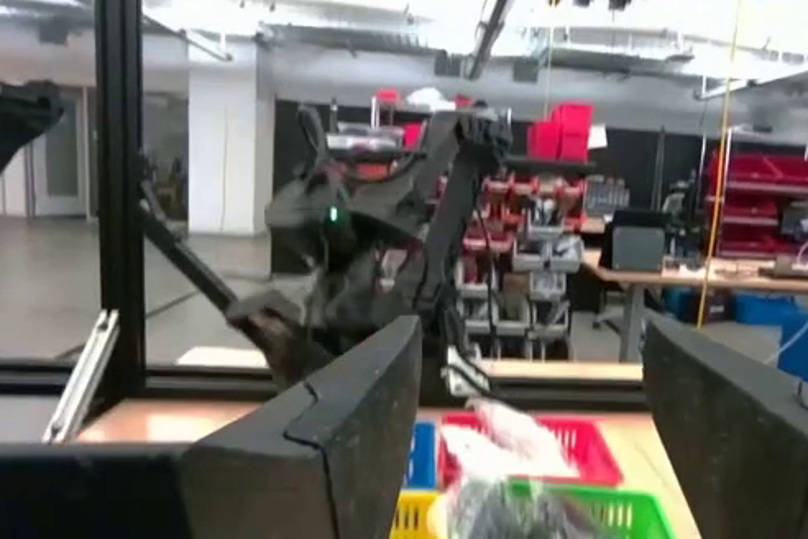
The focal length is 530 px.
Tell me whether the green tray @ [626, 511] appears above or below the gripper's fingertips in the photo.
In the photo, the green tray @ [626, 511] is below the gripper's fingertips.
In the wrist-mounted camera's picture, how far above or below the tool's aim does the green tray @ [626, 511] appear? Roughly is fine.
Target offset 0.28 m down.
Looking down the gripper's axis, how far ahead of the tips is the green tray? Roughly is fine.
The green tray: 0.21 m.
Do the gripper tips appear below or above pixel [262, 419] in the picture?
In the picture, the gripper tips are above pixel [262, 419].
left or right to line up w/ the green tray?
Hmm, right.
